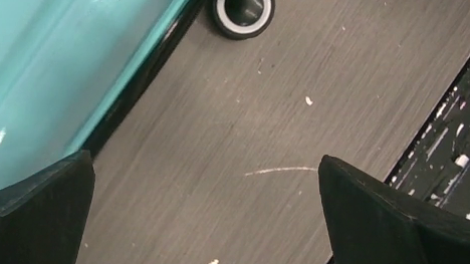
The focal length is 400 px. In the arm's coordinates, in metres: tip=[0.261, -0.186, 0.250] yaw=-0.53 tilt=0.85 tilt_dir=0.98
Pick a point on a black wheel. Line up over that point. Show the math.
Black wheel: pixel (243, 3)
Spot straight below the gripper: (189, 124)
Error right in the image ≈ 0.046 m
Error up in the image ≈ 0.110 m
Image right, in the arm's axes = (cos(yaw), sin(yaw)) = (cos(-0.53), sin(-0.53)) = (0.863, -0.506)
Image up, in the arm's axes = (-sin(yaw), cos(yaw)) = (0.506, 0.863)
Move = error right * image right + error up * image up = 0.046 * (0.863, -0.506) + 0.110 * (0.506, 0.863) = (0.095, 0.072) m
New position = tip + move = (0.261, -0.186) + (0.095, 0.072) = (0.356, -0.114) m
Distance to move = sqrt(0.095^2 + 0.072^2) = 0.119 m
Already lined up (within 0.02 m)? 0.119 >= 0.02, so no
